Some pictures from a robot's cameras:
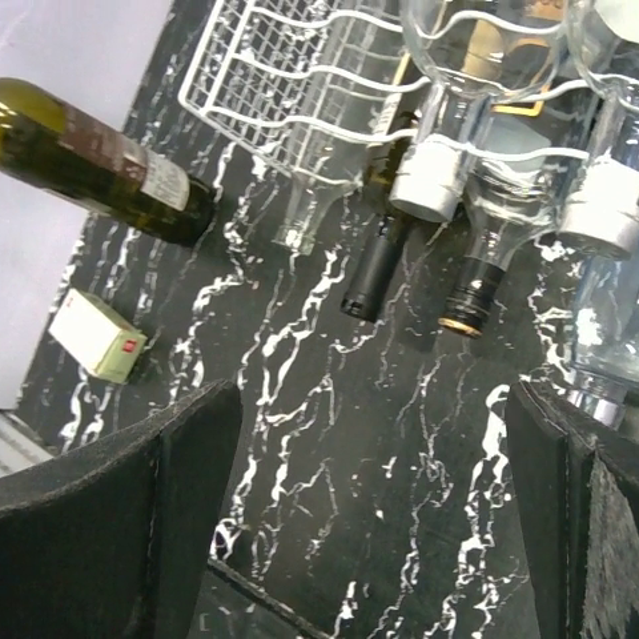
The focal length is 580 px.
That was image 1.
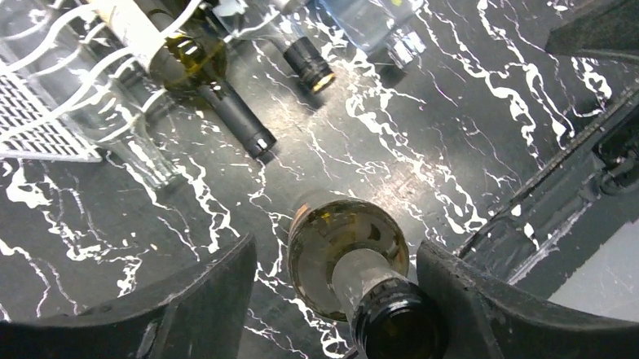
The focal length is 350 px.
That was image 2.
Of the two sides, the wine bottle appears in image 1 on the left.
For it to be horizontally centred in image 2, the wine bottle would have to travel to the right.
